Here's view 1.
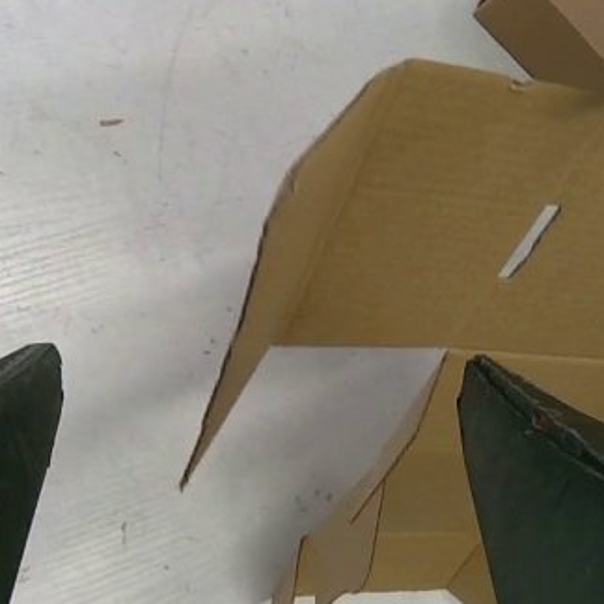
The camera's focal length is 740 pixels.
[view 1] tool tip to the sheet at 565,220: 10.6 cm
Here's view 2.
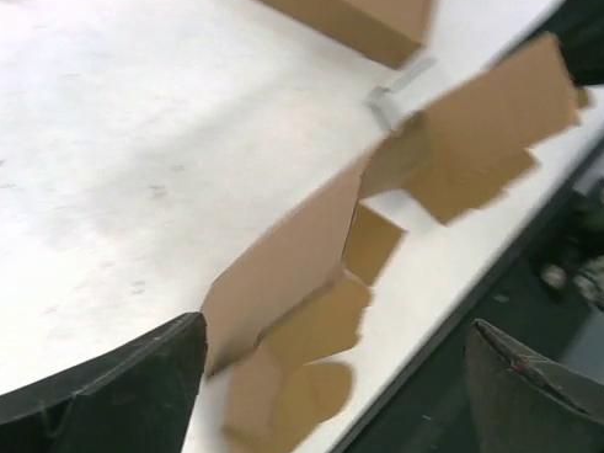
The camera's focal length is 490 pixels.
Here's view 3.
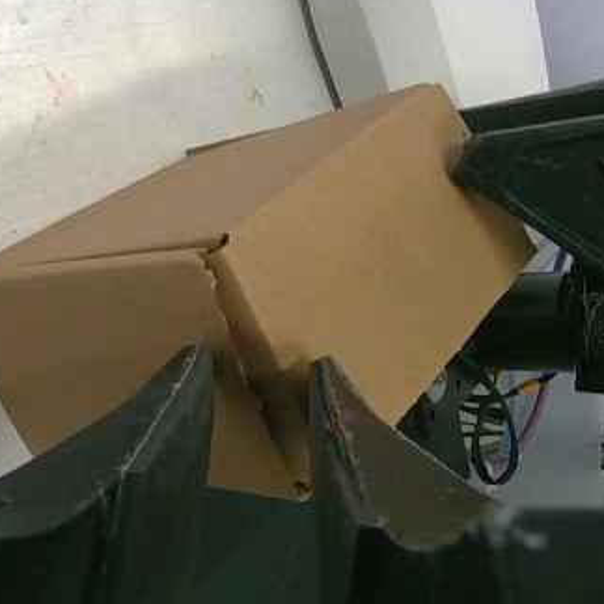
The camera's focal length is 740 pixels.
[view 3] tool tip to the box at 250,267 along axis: 1.1 cm
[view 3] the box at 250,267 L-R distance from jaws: left 0.1 cm
